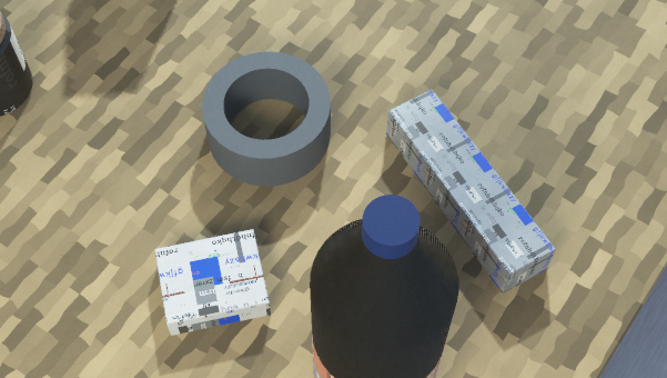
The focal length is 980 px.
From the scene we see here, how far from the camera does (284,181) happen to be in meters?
0.877

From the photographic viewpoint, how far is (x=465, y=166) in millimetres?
844

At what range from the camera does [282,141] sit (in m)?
0.846

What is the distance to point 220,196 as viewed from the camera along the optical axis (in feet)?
2.869

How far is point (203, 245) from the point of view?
0.821 meters

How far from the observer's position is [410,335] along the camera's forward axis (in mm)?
554

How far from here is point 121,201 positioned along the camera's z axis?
0.872 meters

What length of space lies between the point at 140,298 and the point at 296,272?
0.135m

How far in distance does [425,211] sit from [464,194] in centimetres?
4.9

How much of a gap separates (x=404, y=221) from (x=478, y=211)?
1.058 feet

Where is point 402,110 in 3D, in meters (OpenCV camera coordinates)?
(0.061, -0.069, 0.873)

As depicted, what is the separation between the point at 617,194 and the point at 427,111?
0.183 m

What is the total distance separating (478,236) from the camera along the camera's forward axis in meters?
0.817

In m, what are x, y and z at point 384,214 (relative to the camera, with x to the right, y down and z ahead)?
(0.027, 0.013, 0.514)

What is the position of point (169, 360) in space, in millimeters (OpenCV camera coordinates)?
(-135, 141, 798)

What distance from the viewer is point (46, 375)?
2.597 feet
